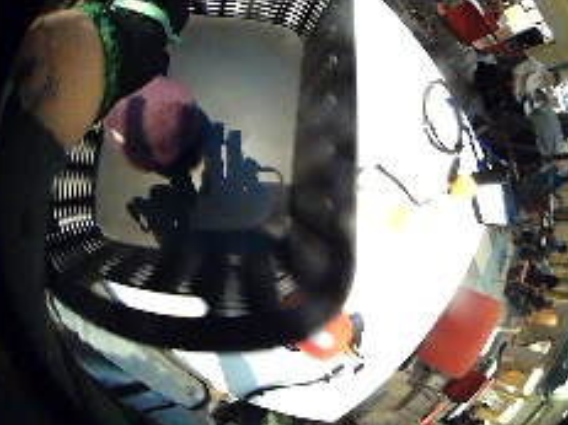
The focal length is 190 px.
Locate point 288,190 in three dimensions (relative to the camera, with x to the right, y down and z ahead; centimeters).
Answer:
(0.5, -2.7, 22.8)

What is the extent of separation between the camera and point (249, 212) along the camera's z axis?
0.221 meters

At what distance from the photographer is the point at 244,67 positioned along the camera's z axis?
20.9 centimetres

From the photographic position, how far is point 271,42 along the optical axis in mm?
210

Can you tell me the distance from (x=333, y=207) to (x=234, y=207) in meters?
0.125

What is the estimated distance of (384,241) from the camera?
0.260 metres

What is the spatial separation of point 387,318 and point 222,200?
12.70 inches

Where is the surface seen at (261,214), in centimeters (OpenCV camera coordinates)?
(-2.7, 0.3, 22.5)

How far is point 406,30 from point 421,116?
23.8cm

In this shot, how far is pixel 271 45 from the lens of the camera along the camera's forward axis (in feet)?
0.690

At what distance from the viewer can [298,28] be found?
0.203 m

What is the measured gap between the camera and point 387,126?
9.54 inches

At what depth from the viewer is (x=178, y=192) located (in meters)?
0.209

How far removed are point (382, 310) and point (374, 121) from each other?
315 millimetres

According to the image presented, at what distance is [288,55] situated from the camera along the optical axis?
0.215 meters

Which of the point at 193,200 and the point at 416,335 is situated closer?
the point at 193,200

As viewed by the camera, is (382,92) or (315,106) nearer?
(315,106)

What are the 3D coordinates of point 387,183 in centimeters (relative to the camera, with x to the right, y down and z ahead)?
(15.7, -4.3, 25.3)

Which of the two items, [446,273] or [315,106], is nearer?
[315,106]

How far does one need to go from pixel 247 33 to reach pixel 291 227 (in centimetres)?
29.5

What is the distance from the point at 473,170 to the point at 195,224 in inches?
22.60
